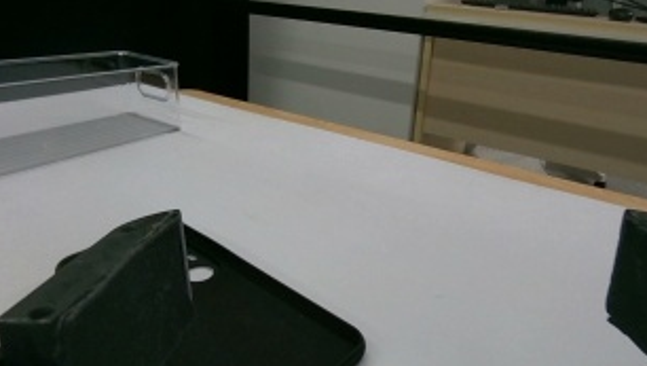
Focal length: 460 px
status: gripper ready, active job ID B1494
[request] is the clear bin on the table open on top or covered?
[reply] open on top
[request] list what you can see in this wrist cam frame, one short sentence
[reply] A clear bin and a flat black case on a white tabletop, dark gripper fingers, and wooden furniture in the background.
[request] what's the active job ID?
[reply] Job ID B1494
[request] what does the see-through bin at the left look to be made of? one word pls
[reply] Plastic
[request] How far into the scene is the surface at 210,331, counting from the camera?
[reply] 23.3 centimetres
